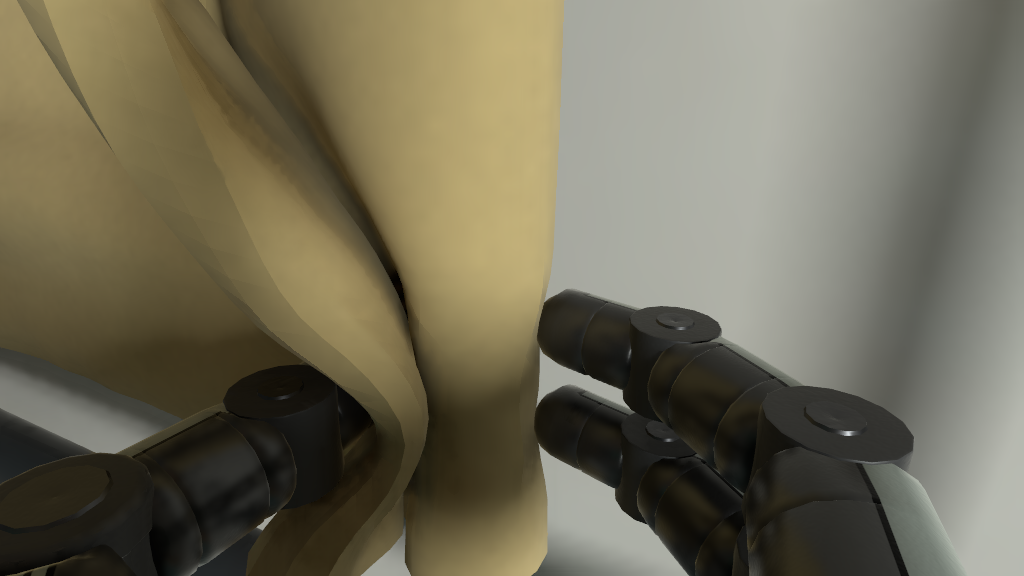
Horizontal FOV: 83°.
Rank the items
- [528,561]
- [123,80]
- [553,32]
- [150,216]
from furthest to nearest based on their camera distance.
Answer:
[150,216] > [528,561] > [553,32] > [123,80]

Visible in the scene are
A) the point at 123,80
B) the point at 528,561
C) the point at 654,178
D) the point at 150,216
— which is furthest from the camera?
the point at 654,178

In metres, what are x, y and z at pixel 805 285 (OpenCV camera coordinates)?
(0.089, -0.001, 0.176)

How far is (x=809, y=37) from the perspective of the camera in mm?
157

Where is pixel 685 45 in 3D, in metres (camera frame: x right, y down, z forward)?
(0.051, -0.071, 0.170)

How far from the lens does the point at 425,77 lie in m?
0.092

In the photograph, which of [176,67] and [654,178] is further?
[654,178]

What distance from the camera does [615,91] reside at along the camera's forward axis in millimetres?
183

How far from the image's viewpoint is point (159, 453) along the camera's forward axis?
0.082 metres

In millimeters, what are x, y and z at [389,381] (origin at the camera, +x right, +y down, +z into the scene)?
(-20, 16, 97)

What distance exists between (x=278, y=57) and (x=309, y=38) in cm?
2.3

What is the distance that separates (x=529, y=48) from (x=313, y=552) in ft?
0.301

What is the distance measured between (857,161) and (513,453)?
4.90 inches

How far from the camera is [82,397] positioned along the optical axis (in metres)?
0.403

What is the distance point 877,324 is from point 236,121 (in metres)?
0.174

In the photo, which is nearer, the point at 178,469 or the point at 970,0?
the point at 178,469

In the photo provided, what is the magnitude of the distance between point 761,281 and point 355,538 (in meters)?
0.139

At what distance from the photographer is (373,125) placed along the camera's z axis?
100mm

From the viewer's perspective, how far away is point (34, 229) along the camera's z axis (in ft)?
0.567

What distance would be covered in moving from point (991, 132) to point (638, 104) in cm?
9.0

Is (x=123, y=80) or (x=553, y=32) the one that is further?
(x=553, y=32)

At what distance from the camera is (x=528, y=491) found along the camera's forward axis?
0.409 feet

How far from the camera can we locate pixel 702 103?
6.81 inches
